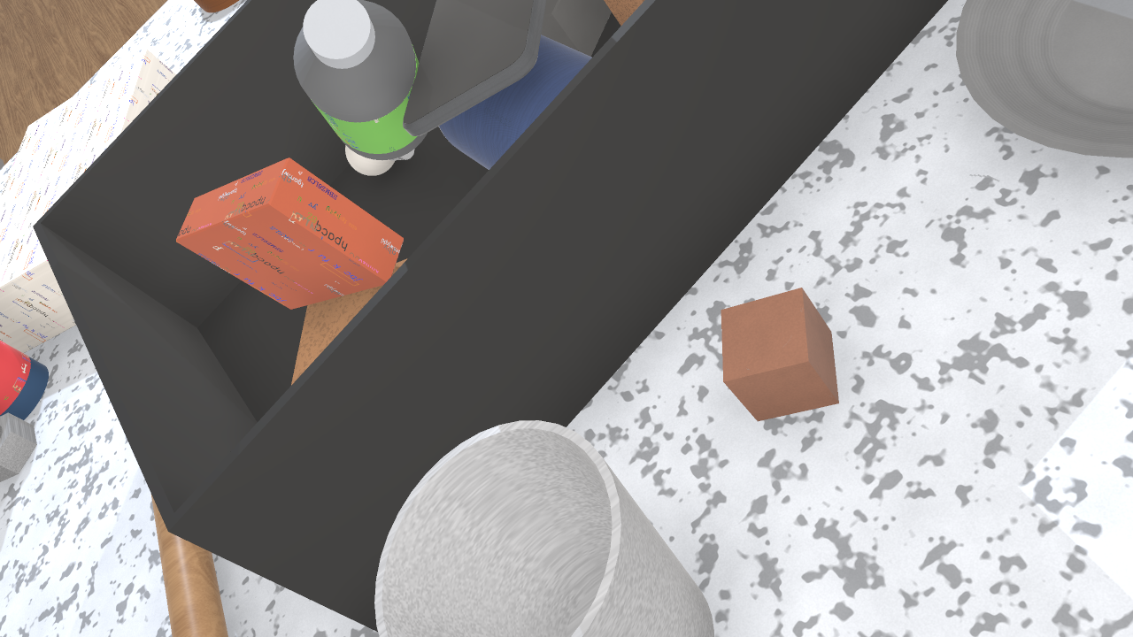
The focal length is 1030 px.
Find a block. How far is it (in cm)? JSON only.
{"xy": [778, 356], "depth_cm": 37.7}
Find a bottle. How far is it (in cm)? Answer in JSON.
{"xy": [358, 74], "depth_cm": 47.9}
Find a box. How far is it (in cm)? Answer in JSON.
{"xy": [290, 236], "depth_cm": 48.9}
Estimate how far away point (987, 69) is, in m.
0.419
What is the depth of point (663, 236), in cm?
43.9
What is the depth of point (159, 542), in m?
0.530
